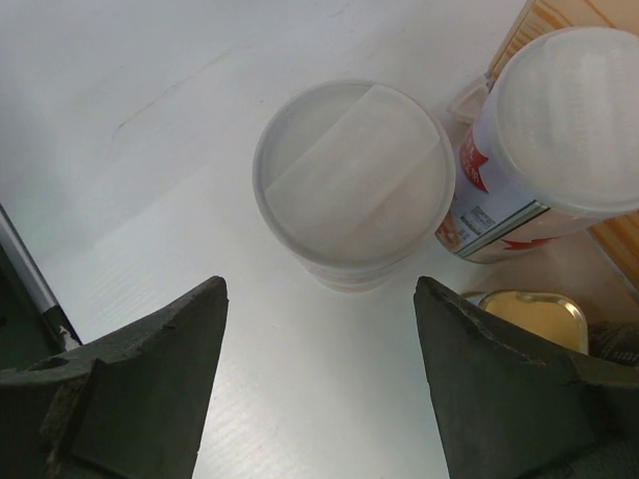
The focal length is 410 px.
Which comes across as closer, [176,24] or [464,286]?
[464,286]

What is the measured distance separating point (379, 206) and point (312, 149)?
29mm

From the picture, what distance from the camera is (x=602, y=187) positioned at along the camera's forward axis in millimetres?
124

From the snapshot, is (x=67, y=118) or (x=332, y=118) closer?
(x=332, y=118)

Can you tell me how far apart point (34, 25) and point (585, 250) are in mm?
403

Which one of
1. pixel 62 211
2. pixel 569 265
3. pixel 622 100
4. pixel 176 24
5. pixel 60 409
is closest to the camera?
pixel 60 409

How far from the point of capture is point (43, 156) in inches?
10.90

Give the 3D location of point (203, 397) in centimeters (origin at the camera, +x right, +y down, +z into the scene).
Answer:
(-3.4, 4.6, 12.0)

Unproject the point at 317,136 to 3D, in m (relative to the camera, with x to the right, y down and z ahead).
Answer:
(-0.001, -0.034, 0.136)

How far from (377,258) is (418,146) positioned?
0.039 m

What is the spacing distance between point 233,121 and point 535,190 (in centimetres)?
20.0

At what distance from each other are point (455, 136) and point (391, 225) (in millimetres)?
158

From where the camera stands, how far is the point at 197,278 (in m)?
0.252

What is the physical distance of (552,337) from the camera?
0.607 feet

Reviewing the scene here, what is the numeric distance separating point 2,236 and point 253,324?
0.576ft

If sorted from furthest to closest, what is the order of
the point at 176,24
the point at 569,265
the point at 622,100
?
1. the point at 176,24
2. the point at 569,265
3. the point at 622,100

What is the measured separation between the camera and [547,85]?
0.134 meters

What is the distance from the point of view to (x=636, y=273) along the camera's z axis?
213 millimetres

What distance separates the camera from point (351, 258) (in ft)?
0.416

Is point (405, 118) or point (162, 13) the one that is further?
point (162, 13)

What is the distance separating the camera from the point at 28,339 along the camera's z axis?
0.796 feet

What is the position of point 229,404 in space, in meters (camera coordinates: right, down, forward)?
(-0.052, 0.095, 0.236)

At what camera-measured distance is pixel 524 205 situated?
144mm
